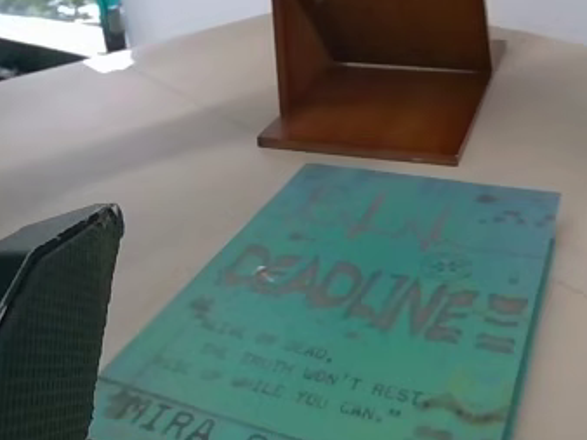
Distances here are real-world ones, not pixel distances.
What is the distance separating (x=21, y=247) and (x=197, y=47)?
77.6 cm

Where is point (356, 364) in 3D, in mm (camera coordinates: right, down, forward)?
(25, 58, 284)

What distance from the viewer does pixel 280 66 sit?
0.58m

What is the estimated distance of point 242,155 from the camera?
538 millimetres

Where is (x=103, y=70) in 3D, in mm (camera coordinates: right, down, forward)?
(-219, -172, 777)

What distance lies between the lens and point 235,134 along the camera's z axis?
0.57 meters

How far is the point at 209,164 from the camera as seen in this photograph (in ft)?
1.73

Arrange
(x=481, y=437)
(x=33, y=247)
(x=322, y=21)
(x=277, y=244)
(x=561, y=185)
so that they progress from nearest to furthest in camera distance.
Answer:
(x=33, y=247) < (x=481, y=437) < (x=277, y=244) < (x=561, y=185) < (x=322, y=21)

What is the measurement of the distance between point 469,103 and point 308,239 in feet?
0.84

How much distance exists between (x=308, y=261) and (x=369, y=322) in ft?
0.19

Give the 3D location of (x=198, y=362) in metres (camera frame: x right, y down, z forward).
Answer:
(-0.040, 0.059, 0.294)

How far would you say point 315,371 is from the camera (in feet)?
0.93

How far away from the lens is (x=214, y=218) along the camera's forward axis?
0.46 metres

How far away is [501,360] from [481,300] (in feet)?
0.13

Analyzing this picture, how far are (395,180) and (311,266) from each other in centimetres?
10.0

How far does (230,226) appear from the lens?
0.45 meters

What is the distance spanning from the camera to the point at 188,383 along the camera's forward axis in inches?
11.18

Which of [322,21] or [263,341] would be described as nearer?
[263,341]

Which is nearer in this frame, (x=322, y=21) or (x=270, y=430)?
(x=270, y=430)

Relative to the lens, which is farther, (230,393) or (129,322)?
(129,322)

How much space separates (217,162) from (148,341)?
242 millimetres

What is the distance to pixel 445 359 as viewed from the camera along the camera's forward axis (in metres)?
0.28

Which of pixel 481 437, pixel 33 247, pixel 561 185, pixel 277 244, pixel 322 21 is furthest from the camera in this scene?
pixel 322 21
